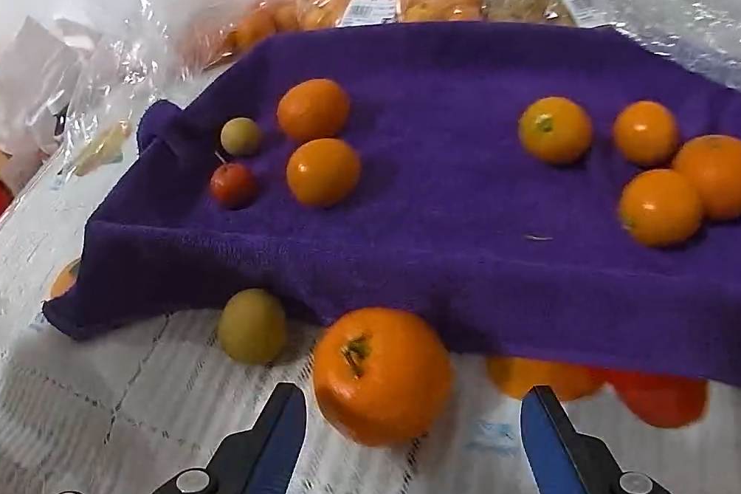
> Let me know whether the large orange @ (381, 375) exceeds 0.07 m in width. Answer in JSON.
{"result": false}
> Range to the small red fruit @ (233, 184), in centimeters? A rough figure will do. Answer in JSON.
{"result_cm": 21}
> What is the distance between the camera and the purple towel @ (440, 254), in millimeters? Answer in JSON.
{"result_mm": 139}
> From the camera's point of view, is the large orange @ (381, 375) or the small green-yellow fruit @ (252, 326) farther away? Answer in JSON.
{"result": "small green-yellow fruit"}
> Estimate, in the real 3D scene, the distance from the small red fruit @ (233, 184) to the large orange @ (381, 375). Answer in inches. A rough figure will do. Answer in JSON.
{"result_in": 6}
